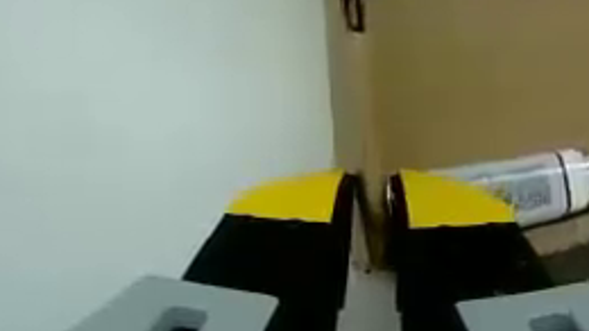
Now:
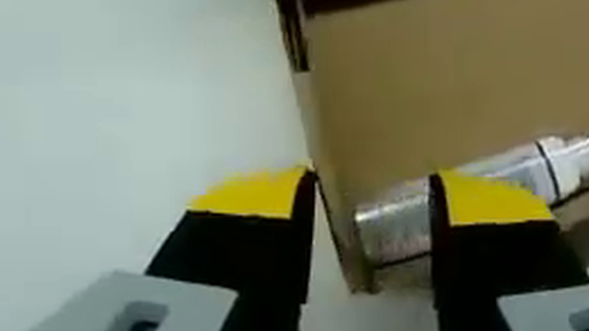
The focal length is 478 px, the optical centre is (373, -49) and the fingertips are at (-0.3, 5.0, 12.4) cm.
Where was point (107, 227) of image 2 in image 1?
[118, 173]
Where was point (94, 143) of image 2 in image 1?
[116, 84]
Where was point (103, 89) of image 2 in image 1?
[132, 30]
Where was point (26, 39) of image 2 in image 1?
out of view
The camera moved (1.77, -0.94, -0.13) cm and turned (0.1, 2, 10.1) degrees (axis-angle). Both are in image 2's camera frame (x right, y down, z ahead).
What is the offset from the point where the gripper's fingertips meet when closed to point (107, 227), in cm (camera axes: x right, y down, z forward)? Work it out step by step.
Match in image 1: (118, 173)
Lens distortion: too large to triangulate
Estimated depth ≈ 16.4 cm
Right of the camera ≈ -12.0 cm
Down from the camera ≈ 12.4 cm
From the fingertips = (right, down, depth) − fingertips = (-12.0, 12.4, 16.4) − (-0.3, 5.0, 12.4) = (-11.7, 7.4, 4.0) cm
Between the fingers? no
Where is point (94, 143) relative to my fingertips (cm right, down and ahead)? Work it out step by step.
Match in image 1: (116, 84)
Lens distortion: too large to triangulate
Estimated depth ≈ 18.6 cm
Right of the camera ≈ -13.3 cm
Down from the camera ≈ 9.1 cm
From the fingertips = (right, down, depth) − fingertips = (-13.3, 9.1, 18.6) − (-0.3, 5.0, 12.4) = (-13.0, 4.1, 6.2) cm
Between the fingers? no
